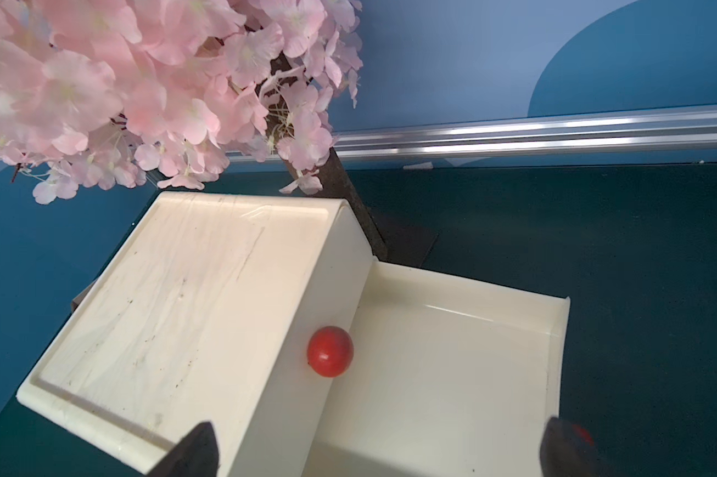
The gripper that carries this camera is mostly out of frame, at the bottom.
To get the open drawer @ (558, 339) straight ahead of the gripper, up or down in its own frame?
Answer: down
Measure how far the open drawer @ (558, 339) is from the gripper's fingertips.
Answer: 235 mm
